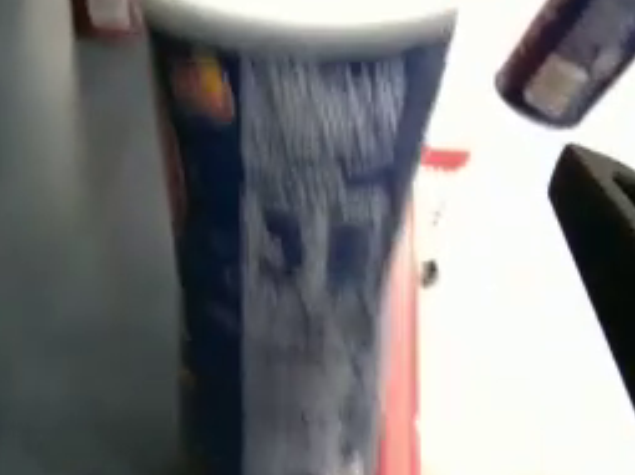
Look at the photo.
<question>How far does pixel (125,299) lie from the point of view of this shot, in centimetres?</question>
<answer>Pixel (125,299) sits about 36.2 cm away.</answer>
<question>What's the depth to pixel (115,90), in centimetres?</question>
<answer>It's 48.9 cm away.</answer>
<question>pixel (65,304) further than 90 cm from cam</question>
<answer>no</answer>
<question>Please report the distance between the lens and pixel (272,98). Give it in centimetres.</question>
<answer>Its depth is about 15.4 cm.</answer>
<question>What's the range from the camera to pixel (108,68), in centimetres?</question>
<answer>50.3 cm, roughly.</answer>
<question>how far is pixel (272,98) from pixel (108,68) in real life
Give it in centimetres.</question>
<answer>They're about 38.0 cm apart.</answer>
